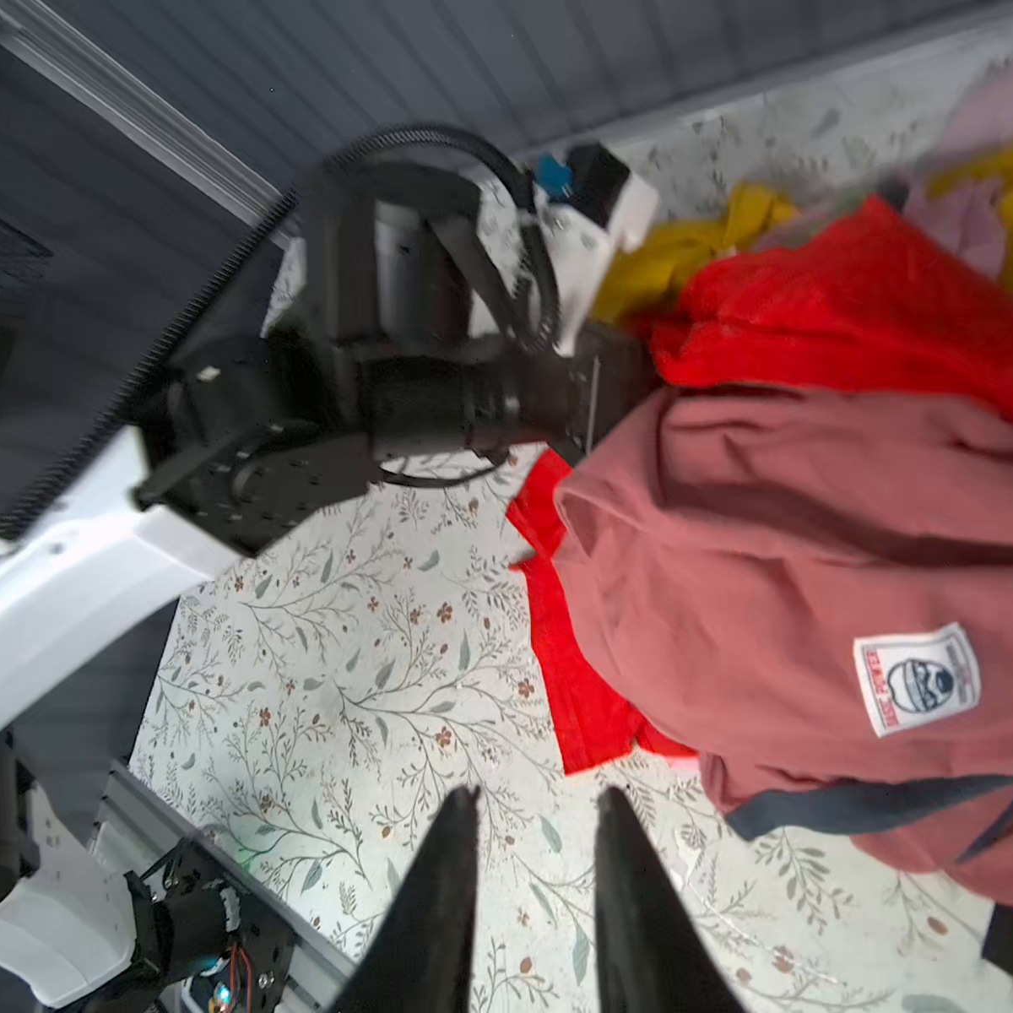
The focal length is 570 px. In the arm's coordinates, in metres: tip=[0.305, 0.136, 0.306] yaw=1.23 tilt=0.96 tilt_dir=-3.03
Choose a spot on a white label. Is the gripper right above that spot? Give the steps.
White label: pixel (917, 669)
Where the gripper would land: (761, 756)
Error right in the image ≈ 0.064 m
Error up in the image ≈ 0.030 m
Image right, in the arm's axes = (cos(yaw), sin(yaw)) = (cos(1.23), sin(1.23)) = (0.334, 0.942)
Image up, in the arm's axes = (-sin(yaw), cos(yaw)) = (-0.942, 0.334)
Move = error right × image right + error up × image up = 0.064 × (0.334, 0.942) + 0.030 × (-0.942, 0.334) = (-0.007, 0.070) m
New position = tip + move = (0.305, 0.136) + (-0.007, 0.070) = (0.298, 0.206) m
Distance to move = √((-0.007)² + 0.070²) = 0.070 m
Lined up (within 0.02 m)? 0.070 ≥ 0.02, so no
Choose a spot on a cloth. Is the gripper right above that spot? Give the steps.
Cloth: pixel (686, 241)
Where the gripper would land: (761, 756)
Error right in the image ≈ -0.011 m
Error up in the image ≈ 0.288 m
Image right, in the arm's axes = (cos(yaw), sin(yaw)) = (cos(1.23), sin(1.23)) = (0.334, 0.942)
Image up, in the arm's axes = (-sin(yaw), cos(yaw)) = (-0.942, 0.334)
Move = error right × image right + error up × image up = -0.011 × (0.334, 0.942) + 0.288 × (-0.942, 0.334) = (-0.275, 0.086) m
New position = tip + move = (0.305, 0.136) + (-0.275, 0.086) = (0.030, 0.222) m
Distance to move = √((-0.275)² + 0.086²) = 0.288 m
Lined up (within 0.02 m)? 0.288 ≥ 0.02, so no
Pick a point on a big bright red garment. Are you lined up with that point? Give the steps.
Big bright red garment: pixel (832, 293)
Where the gripper would land: (761, 756)
Error right in the image ≈ 0.062 m
Error up in the image ≈ 0.176 m
Image right, in the arm's axes = (cos(yaw), sin(yaw)) = (cos(1.23), sin(1.23)) = (0.334, 0.942)
Image up, in the arm's axes = (-sin(yaw), cos(yaw)) = (-0.942, 0.334)
Move = error right × image right + error up × image up = 0.062 × (0.334, 0.942) + 0.176 × (-0.942, 0.334) = (-0.145, 0.117) m
New position = tip + move = (0.305, 0.136) + (-0.145, 0.117) = (0.160, 0.253) m
Distance to move = √((-0.145)² + 0.117²) = 0.186 m
Lined up (within 0.02 m)? 0.186 ≥ 0.02, so no
